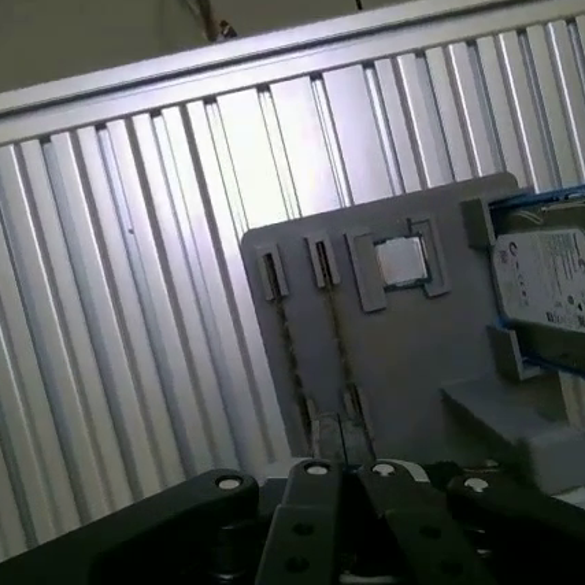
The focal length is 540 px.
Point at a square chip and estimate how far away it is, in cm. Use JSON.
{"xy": [397, 260], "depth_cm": 38.2}
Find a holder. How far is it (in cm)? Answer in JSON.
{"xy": [408, 354], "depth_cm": 39.0}
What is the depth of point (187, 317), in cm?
38.7
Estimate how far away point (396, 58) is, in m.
0.394
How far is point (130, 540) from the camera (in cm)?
8.6
